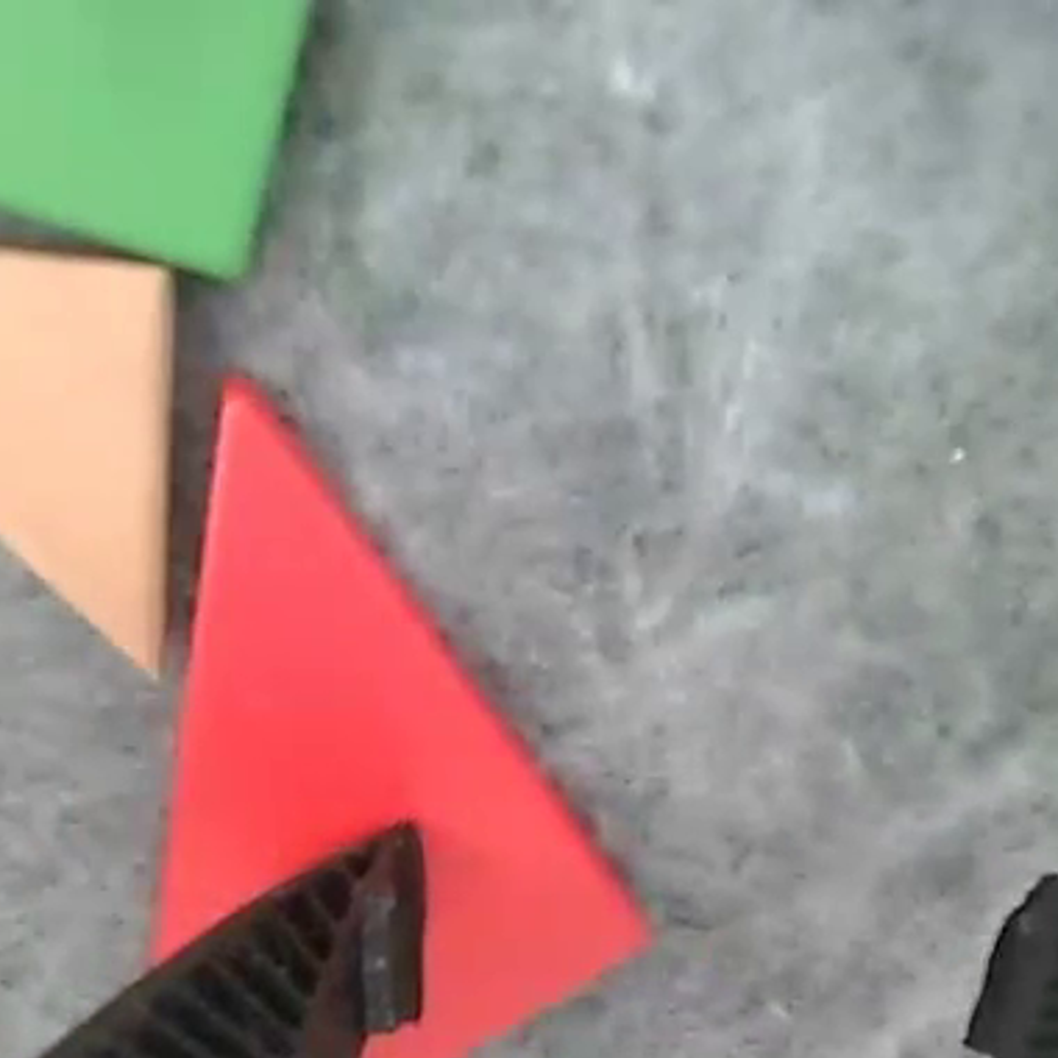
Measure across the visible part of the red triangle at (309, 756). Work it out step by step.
True span: about 3.4 cm
Edges: (166, 861), (451, 652)
Span in the image = sqrt((451 - 166)^2 + (861 - 652)^2) = 353 px
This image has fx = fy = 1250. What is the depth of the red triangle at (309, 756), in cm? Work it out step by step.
Depth = focal length * true span / span in the image = 1250 * 3.4 / 353 = 12.0 cm
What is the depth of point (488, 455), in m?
0.109
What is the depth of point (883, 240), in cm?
10.6
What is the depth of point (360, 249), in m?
0.101
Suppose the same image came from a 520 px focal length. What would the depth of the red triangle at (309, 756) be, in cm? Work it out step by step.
Depth = focal length * true span / span in the image = 520 * 3.4 / 353 = 5.0 cm
